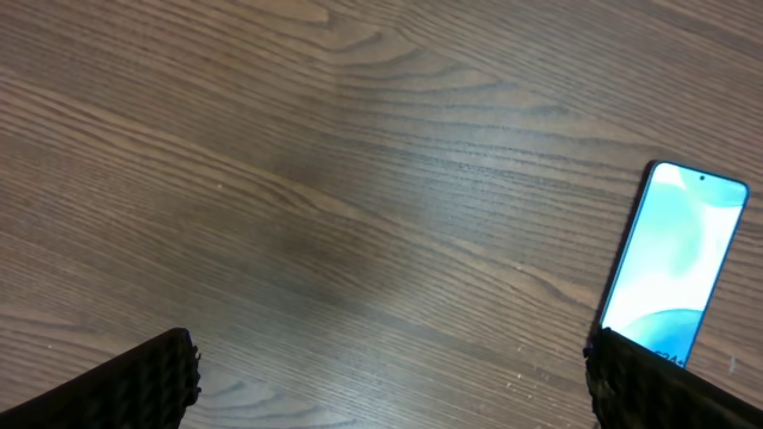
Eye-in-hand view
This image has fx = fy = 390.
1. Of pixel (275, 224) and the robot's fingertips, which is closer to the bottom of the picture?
the robot's fingertips
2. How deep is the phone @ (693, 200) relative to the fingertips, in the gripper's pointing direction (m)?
about 0.189 m
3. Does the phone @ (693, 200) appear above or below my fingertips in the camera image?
above
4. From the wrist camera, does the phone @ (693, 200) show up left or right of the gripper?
right
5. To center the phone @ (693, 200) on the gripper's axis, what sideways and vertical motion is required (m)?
right 0.230 m and down 0.043 m
